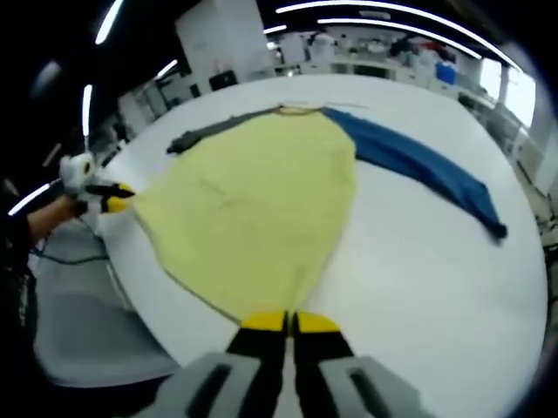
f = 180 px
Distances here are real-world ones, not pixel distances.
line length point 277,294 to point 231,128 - 0.41 meters
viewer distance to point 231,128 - 0.39 meters
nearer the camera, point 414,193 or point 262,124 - Point 414,193
